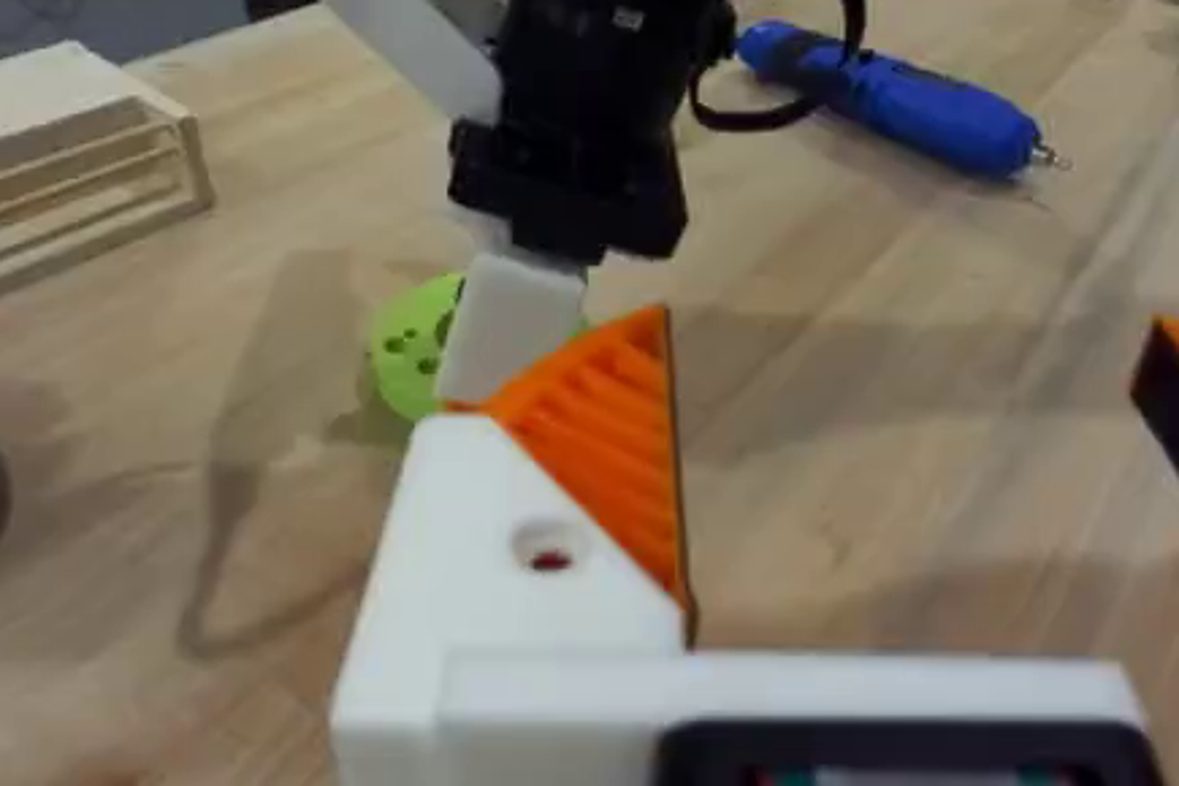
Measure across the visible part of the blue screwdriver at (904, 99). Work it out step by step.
Actual size ≈ 4.4 cm
Edge pixels: (887, 137), (919, 68)
Size in pixels = √((919 - 887)² + (137 - 68)²) = 76 px
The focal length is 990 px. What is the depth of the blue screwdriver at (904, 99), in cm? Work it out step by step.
Depth = focal length · actual size / size in pixels = 990 · 4.4 / 76 = 57.3 cm
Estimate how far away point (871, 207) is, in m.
0.551
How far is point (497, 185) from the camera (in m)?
0.257
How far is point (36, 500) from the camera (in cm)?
34.7
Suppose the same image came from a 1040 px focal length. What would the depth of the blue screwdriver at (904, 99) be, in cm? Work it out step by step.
Depth = focal length · actual size / size in pixels = 1040 · 4.4 / 76 = 60.2 cm
